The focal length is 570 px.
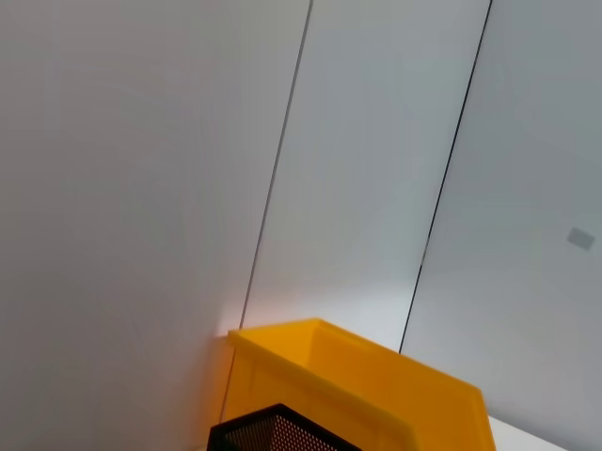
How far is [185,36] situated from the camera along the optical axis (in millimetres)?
407

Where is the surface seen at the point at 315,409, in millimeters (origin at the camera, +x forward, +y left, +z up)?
(460, -17, -145)

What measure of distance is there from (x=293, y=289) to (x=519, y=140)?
42.1 cm

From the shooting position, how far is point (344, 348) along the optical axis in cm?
58.9

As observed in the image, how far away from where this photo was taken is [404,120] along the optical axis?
712 millimetres

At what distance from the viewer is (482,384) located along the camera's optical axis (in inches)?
33.00

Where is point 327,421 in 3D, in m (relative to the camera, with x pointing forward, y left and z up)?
(0.454, -0.026, -0.152)

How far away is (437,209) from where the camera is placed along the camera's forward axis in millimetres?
873

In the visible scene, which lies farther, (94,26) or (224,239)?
(224,239)

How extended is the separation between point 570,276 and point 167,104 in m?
0.606

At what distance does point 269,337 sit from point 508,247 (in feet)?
1.406

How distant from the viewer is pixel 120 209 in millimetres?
402

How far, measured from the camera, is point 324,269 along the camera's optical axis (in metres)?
0.652

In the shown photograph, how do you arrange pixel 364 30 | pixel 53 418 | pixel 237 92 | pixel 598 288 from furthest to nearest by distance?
pixel 598 288 > pixel 364 30 > pixel 237 92 > pixel 53 418

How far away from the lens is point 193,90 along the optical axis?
1.398ft

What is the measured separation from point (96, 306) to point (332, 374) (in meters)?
0.275

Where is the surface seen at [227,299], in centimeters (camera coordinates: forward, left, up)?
(52.3, 6.1, -6.5)

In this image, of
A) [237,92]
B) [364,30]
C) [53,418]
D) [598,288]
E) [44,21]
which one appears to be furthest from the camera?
[598,288]

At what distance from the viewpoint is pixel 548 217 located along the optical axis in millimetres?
789

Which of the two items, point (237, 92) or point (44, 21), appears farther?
point (237, 92)

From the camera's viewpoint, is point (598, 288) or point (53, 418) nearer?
point (53, 418)

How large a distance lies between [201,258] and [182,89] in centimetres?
14.2

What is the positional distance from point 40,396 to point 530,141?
68.8 centimetres
